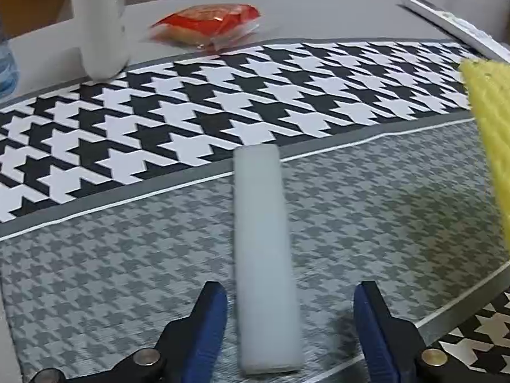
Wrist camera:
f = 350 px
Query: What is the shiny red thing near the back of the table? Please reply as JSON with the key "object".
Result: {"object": "small red plastic packet"}
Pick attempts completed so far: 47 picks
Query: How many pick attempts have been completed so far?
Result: 47 picks
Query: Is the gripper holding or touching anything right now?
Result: The gripper doesn't appear to be holding anything, as its fingers are open.
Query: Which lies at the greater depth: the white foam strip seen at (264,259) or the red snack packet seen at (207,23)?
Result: the red snack packet
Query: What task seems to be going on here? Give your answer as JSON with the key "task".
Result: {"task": "apparently lining up the open gripper to pick up the long whitish bar"}
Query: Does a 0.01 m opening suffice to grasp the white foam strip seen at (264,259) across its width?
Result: no
